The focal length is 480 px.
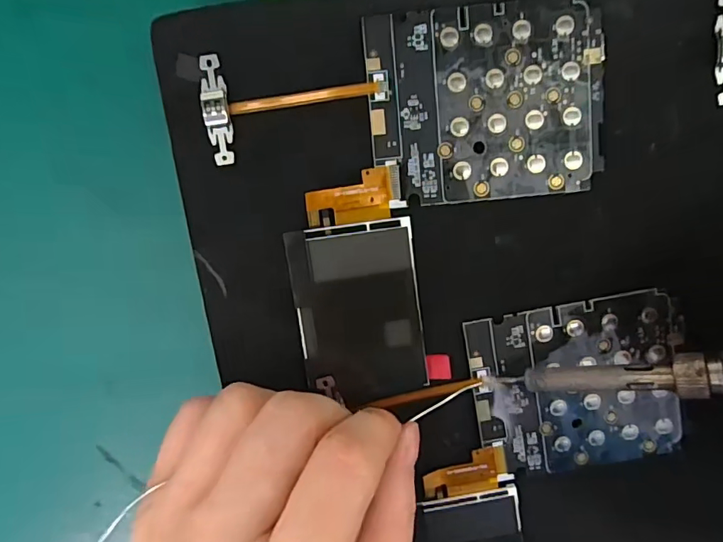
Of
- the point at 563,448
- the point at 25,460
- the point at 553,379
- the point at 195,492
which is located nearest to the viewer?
the point at 195,492

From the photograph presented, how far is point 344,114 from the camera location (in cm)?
16.2

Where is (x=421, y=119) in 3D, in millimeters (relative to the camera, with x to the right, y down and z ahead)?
(20, -50, 162)

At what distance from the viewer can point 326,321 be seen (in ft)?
0.56

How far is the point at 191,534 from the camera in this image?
122mm

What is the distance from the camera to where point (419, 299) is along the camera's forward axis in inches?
6.72

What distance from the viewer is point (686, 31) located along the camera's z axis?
0.17m

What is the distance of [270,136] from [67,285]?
0.38 metres

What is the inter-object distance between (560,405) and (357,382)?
0.245 feet

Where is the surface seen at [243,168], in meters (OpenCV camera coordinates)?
(-0.040, -0.035, 0.166)

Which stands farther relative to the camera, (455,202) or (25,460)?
(25,460)

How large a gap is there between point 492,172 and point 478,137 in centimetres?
1.3

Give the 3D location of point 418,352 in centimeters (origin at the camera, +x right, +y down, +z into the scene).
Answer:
(2.0, 2.9, 17.1)

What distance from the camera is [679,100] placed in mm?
168

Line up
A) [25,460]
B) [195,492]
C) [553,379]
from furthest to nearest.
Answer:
[25,460]
[553,379]
[195,492]

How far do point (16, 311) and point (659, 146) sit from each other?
1.553 feet

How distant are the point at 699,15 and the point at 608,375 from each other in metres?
0.12

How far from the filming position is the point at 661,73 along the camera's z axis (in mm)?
166

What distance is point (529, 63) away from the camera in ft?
0.53

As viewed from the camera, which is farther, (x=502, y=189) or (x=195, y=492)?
(x=502, y=189)

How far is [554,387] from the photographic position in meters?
0.16

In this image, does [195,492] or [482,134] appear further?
[482,134]

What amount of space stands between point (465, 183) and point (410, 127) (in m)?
0.03
